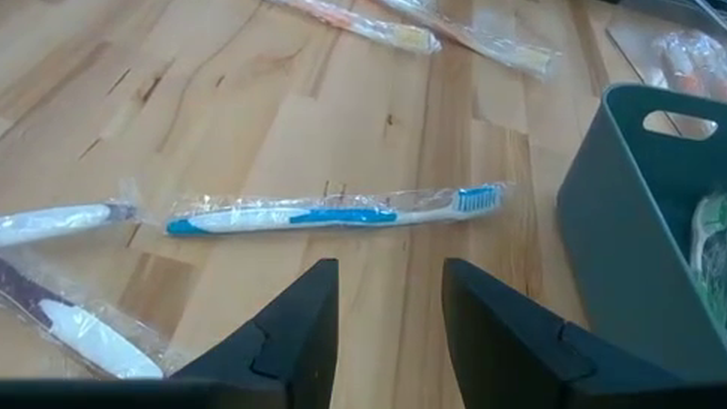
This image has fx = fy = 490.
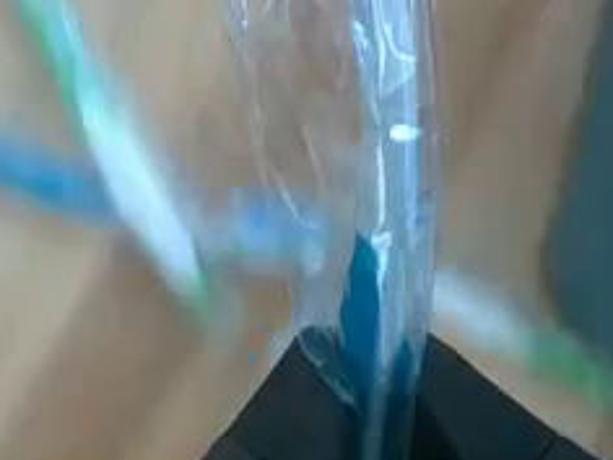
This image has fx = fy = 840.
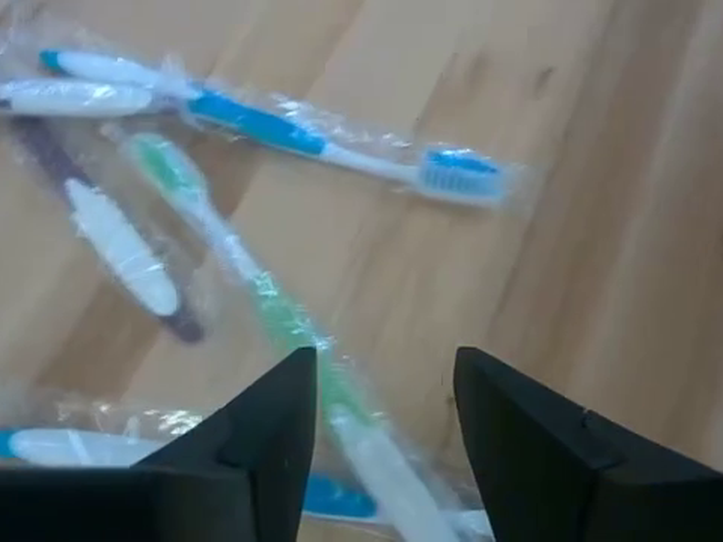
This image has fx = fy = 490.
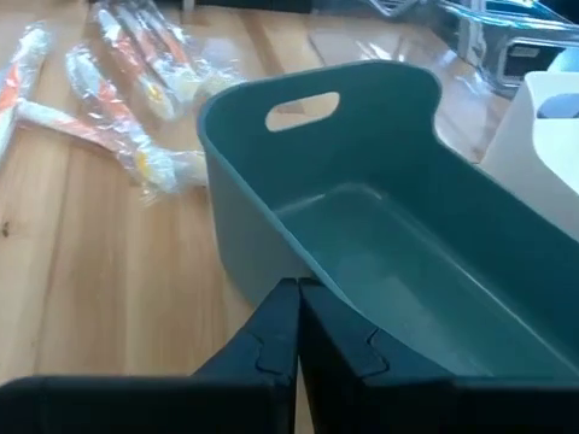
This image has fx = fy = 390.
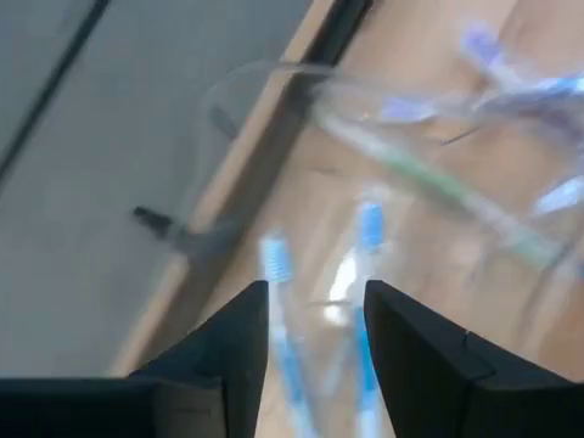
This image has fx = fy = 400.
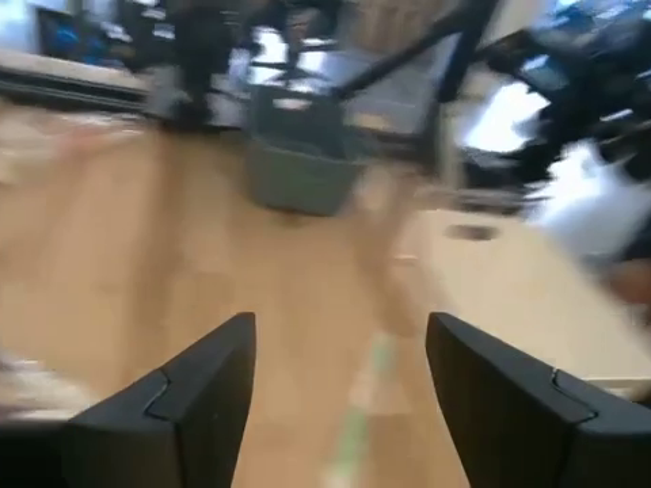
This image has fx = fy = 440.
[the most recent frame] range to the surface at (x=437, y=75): 64.9 cm.
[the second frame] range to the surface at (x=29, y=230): 23.5 cm.
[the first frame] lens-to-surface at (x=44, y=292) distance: 20.4 cm.
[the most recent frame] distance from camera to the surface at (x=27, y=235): 37.6 cm.
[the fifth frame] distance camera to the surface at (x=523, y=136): 25.2 cm.
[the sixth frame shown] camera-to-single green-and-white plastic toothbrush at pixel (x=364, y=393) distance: 33.9 cm.
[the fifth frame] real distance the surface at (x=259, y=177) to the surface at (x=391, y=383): 21.0 cm.
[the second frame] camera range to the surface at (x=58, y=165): 24.0 cm.
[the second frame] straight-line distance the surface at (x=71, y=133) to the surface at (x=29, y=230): 3.0 cm.
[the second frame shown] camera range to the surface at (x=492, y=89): 29.4 cm.
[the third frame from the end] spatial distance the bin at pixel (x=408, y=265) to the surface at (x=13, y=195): 21.5 cm.
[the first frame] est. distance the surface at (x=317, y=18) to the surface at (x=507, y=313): 37.0 cm.
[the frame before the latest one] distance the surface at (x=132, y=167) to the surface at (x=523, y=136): 109.1 cm.
